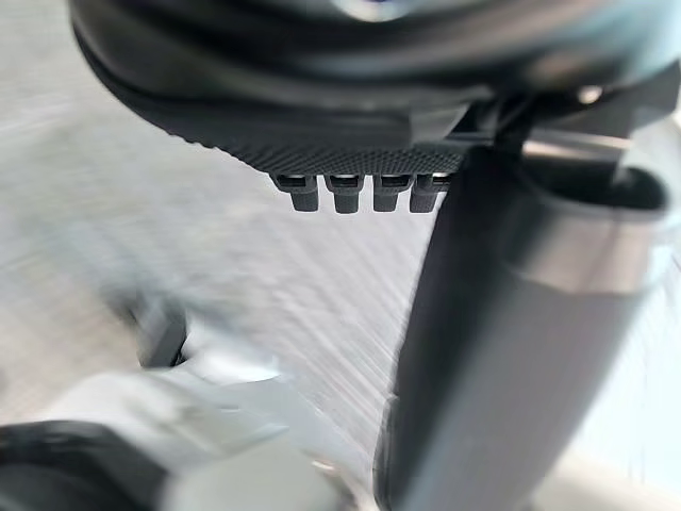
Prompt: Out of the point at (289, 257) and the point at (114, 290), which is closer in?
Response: the point at (114, 290)

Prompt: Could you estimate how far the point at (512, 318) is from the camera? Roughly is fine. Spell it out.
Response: four centimetres

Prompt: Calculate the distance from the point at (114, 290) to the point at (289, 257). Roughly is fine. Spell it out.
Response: thirty centimetres

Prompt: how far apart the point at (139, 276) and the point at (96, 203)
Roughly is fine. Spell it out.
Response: thirteen centimetres

